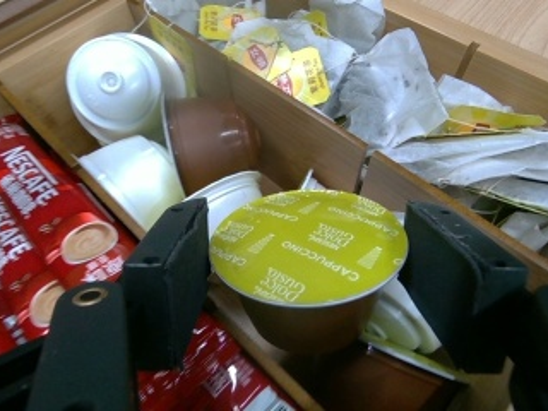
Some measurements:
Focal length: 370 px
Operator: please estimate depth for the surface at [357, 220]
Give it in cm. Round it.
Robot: 9 cm.
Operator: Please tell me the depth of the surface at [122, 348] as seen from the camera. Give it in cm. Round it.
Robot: 5 cm.
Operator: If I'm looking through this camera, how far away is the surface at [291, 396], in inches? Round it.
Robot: 4 in.
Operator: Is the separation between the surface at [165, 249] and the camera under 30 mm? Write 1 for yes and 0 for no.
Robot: 0
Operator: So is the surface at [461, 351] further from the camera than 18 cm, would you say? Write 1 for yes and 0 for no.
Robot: 0
